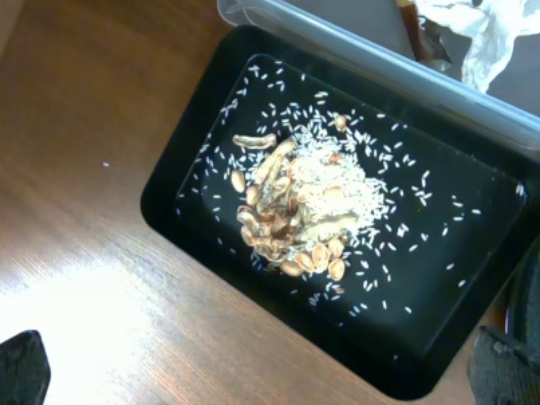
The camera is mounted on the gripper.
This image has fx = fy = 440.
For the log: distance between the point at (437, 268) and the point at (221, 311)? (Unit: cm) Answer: 18.8 cm
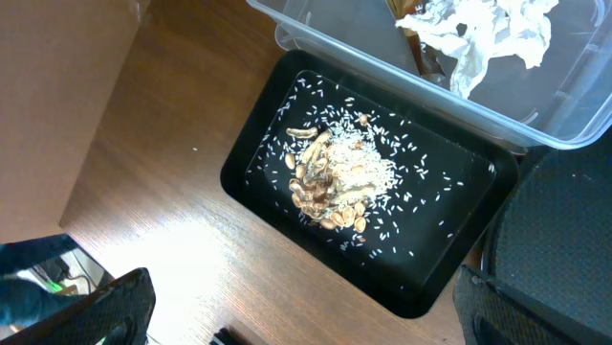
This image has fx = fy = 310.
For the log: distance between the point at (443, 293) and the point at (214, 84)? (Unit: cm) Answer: 38.6 cm
